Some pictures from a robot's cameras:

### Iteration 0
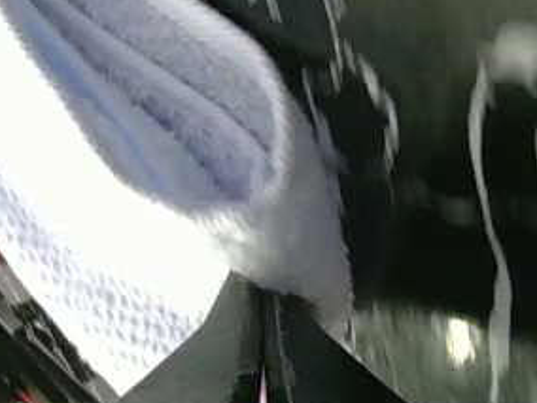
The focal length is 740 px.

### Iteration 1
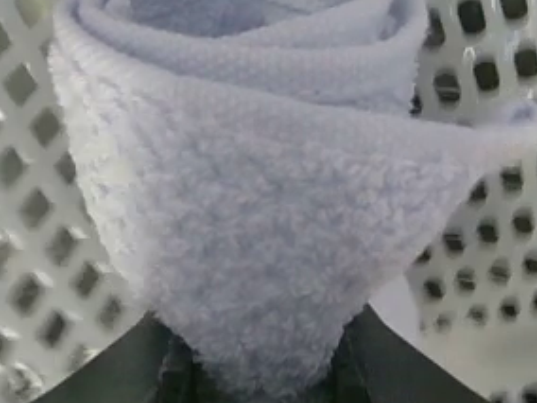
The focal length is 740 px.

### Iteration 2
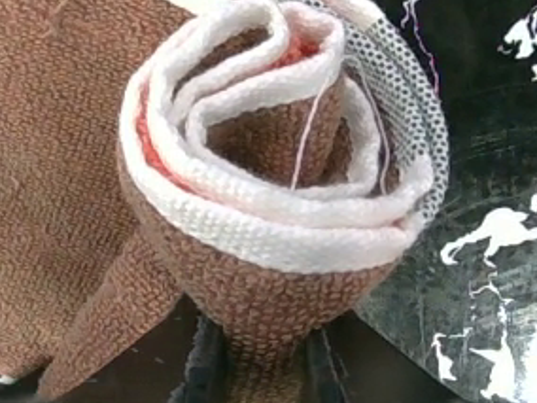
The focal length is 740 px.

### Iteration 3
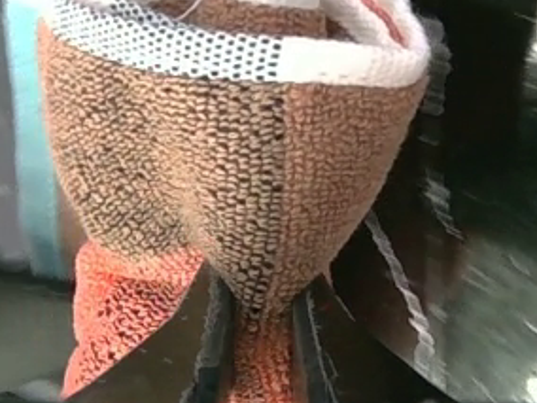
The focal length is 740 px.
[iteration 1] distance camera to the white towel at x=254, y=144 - 8.7 cm
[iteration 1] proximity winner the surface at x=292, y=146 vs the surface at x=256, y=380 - The surface at x=292, y=146
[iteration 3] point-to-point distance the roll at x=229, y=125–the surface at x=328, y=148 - 1.5 cm
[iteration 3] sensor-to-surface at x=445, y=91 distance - 14.0 cm
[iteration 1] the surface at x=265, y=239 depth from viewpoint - 9.4 cm
